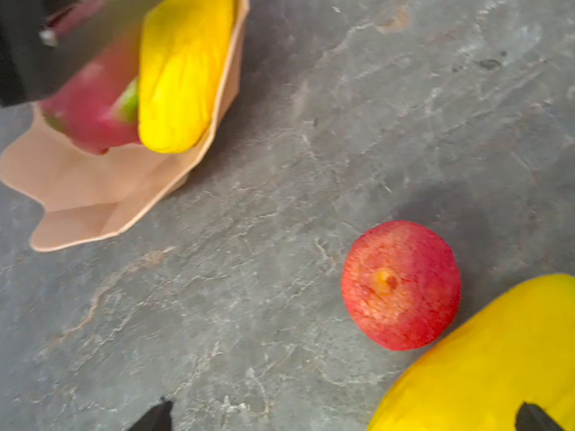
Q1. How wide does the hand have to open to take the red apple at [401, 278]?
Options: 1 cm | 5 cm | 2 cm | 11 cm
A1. 5 cm

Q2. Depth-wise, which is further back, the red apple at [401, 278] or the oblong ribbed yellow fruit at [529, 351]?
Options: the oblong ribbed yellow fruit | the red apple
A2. the red apple

